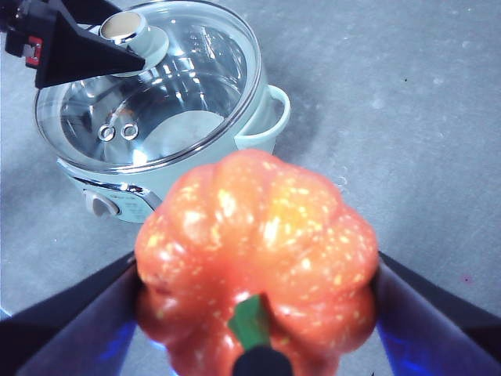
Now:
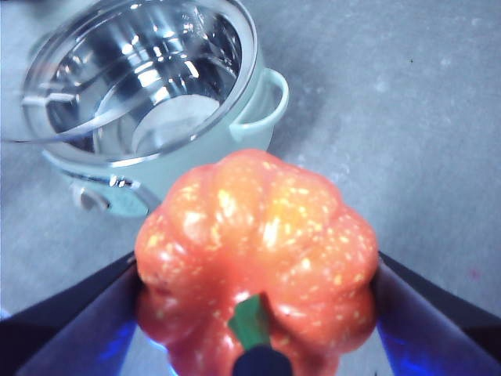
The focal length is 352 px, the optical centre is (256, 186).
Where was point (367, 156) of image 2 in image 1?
[364, 168]
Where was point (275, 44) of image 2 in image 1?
[276, 63]
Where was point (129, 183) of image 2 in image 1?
[139, 191]
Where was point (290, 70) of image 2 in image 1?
[291, 88]
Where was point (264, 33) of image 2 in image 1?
[266, 53]
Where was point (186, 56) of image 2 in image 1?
[194, 74]
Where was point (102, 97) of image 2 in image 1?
[114, 110]
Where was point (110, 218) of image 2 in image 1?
[118, 225]
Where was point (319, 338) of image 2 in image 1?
moved
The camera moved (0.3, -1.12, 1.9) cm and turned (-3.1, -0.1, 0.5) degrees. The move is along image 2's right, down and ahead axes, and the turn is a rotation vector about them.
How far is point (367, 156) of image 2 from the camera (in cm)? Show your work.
Match in image 1: (364, 168)
Lens distortion: small
Corrected for the turn = (364, 168) rotated by (3.1, 0.1, -0.5) degrees = (365, 148)
Disparity in y = 148 - 156 = -8 px, too small to triangulate
Depth by eye ~ 41.4 cm
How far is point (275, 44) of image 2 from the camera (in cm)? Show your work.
Match in image 1: (276, 63)
Lens distortion: small
Corrected for the turn = (276, 63) rotated by (3.1, 0.1, -0.5) degrees = (276, 41)
Disparity in y = 41 - 44 = -3 px, too small to triangulate
Depth by eye ~ 52.1 cm
